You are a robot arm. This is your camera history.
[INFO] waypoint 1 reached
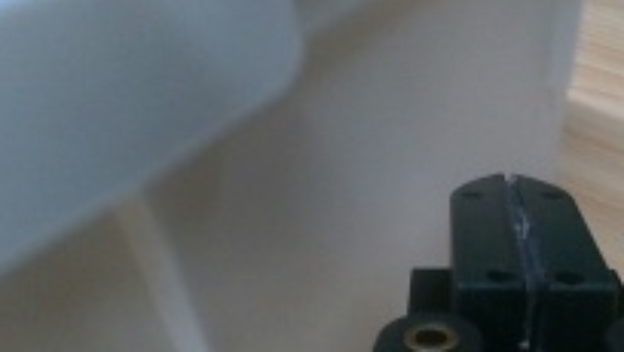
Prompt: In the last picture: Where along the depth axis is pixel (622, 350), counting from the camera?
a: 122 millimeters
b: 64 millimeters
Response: b

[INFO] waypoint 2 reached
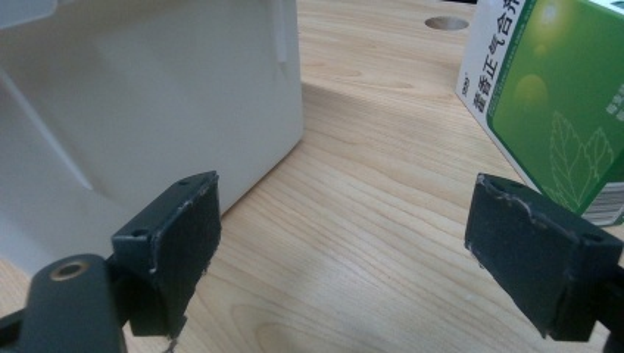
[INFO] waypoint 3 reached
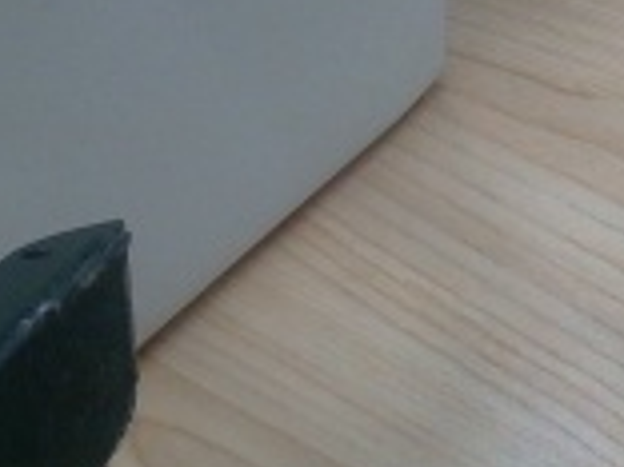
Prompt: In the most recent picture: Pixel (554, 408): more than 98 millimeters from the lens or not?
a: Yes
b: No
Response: a

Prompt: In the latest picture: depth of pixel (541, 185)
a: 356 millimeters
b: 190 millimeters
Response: b

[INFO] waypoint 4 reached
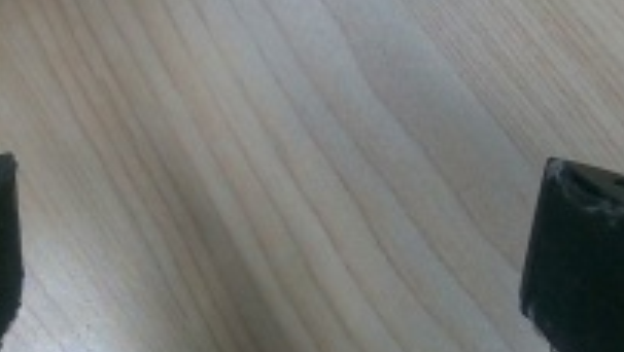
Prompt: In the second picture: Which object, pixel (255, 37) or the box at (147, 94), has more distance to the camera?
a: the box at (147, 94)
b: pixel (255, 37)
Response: b

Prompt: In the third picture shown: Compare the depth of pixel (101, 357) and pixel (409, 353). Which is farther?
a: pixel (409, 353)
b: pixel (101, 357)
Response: a

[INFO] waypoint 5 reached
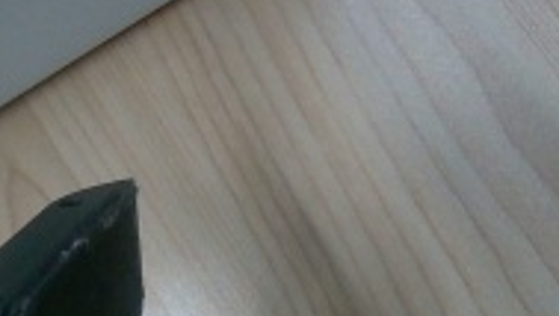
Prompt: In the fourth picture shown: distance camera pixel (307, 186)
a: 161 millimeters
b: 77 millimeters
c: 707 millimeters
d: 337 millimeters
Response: a

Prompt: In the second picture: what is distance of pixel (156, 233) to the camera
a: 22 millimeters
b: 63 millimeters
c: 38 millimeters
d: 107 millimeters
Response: b

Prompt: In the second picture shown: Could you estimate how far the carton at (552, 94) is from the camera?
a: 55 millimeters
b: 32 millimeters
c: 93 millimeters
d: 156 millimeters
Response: d

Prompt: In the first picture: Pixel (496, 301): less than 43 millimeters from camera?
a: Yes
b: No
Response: b

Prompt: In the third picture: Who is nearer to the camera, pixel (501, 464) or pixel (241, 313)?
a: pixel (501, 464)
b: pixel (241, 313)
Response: a

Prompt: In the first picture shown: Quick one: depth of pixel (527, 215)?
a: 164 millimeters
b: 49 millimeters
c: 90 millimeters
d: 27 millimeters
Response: c

